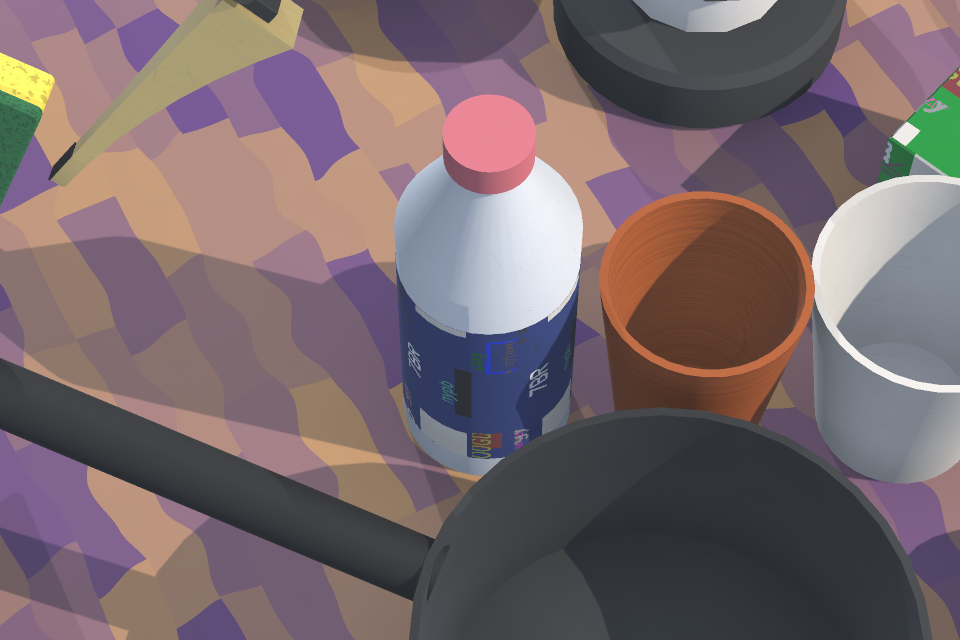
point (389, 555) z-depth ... 79 centimeters
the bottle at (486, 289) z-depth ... 80 centimeters
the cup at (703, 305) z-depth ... 90 centimeters
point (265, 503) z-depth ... 79 centimeters
